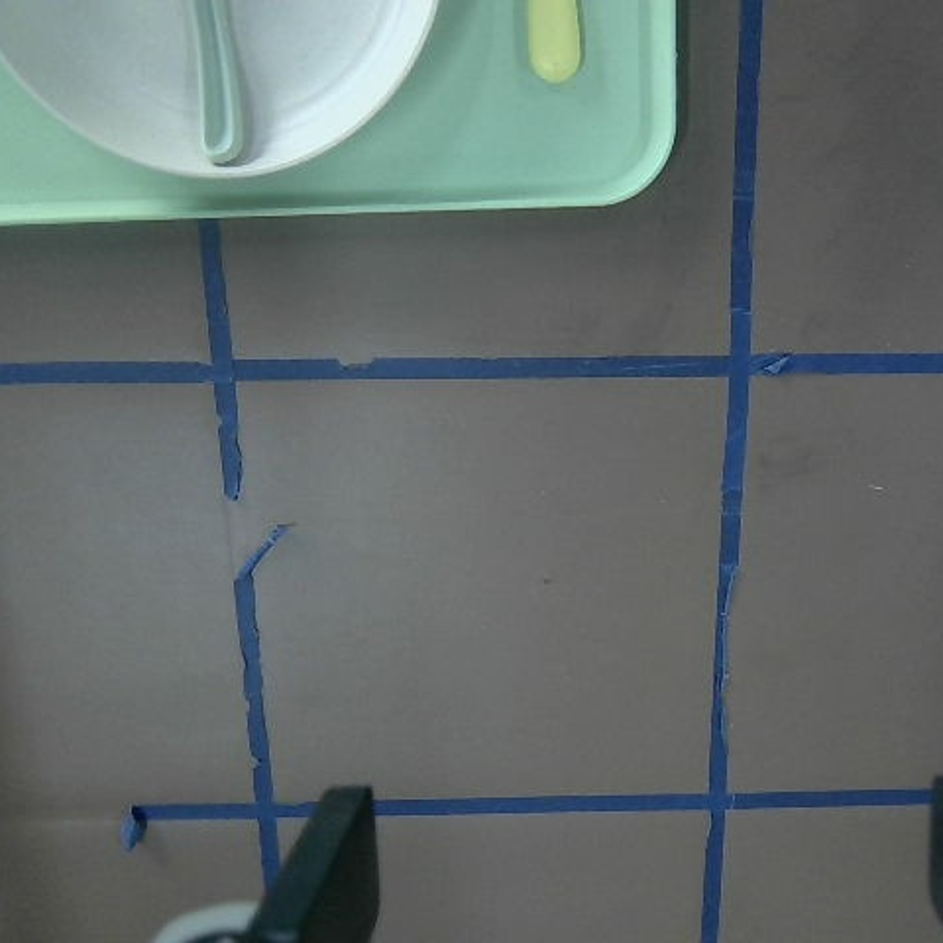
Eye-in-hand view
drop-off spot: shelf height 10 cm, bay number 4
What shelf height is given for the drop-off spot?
10 cm
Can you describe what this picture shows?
A view from above of a grey-brown surface marked with a grid of worn blue tape, with part of a light green tray holding a round white dish and utensil handles at the top, and dark gripper fingers at the bottom.
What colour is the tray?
Light green
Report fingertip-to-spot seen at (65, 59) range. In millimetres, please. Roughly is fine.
401
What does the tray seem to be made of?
The tray seems to be made of plastic.
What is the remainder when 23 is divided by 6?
The remainder is 5.
